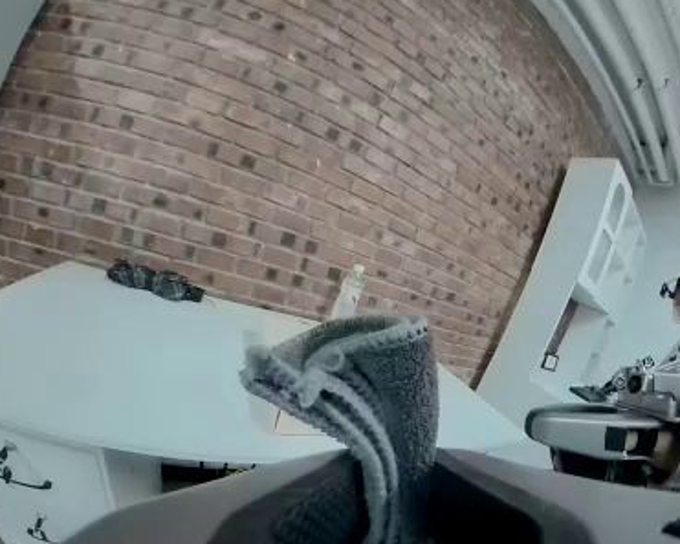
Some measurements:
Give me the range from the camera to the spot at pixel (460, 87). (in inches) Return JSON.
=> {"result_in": 37.6}
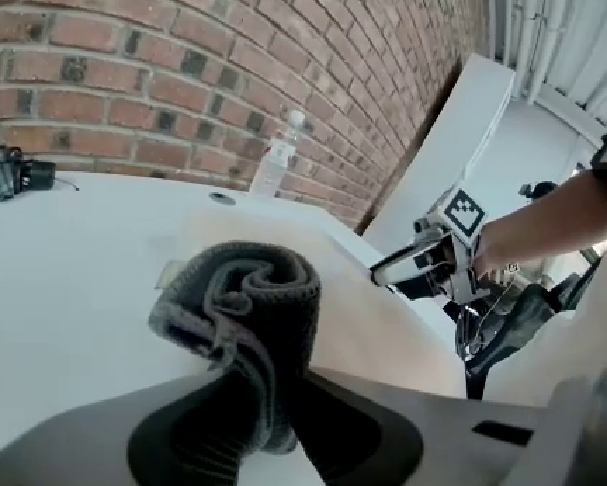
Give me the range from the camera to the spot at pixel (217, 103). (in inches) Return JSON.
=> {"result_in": 14.7}
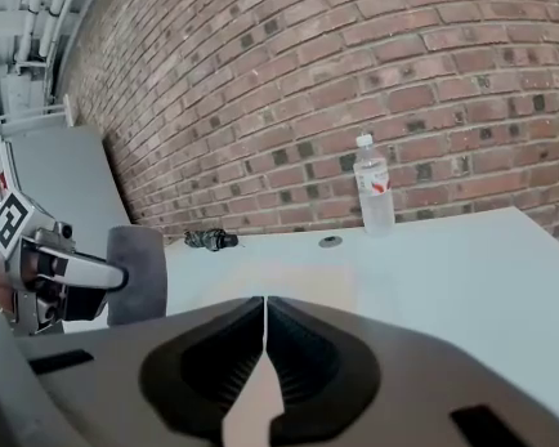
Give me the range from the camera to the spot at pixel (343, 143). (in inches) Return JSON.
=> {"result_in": 17.8}
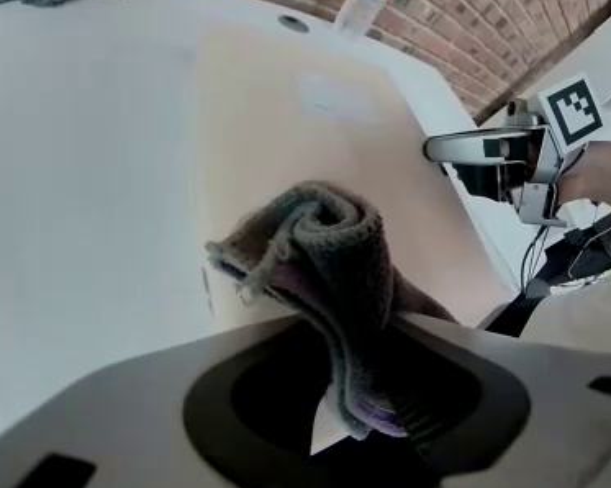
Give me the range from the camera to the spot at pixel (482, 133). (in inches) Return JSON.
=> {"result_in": 7.4}
